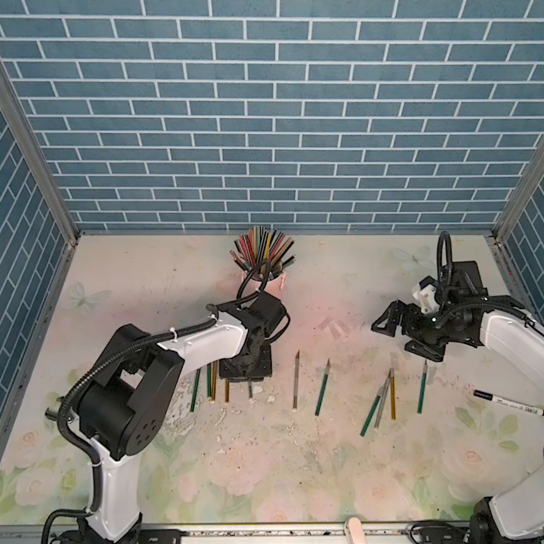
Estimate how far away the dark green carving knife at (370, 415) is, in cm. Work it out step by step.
Edge pixels: (362, 436), (378, 394)
Physical size ≈ 9.1 cm
Apparent size = sqrt((378 - 362)^2 + (436 - 394)^2) = 45 px
Focal length ≈ 450 px
Distance = focal length * physical size / apparent size = 450 * 9.1 / 45 = 91.0 cm
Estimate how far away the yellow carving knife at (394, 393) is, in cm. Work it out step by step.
Edge pixels: (392, 368), (397, 418)
Physical size ≈ 10.4 cm
Apparent size = sqrt((397 - 392)^2 + (418 - 368)^2) = 50 px
Distance = focal length * physical size / apparent size = 450 * 10.4 / 50 = 93.6 cm
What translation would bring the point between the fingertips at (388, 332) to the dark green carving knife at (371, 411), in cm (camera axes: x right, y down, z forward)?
-3.5, 15.8, -0.6
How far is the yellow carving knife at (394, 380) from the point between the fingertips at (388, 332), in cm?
11.5
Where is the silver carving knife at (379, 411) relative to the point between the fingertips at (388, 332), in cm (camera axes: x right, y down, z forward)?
-1.9, 15.9, -0.5
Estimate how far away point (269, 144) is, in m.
1.065
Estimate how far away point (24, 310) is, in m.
1.058
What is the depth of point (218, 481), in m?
0.829
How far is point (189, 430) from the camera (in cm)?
89.2
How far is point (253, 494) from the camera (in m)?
0.814
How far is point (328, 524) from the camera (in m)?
0.786
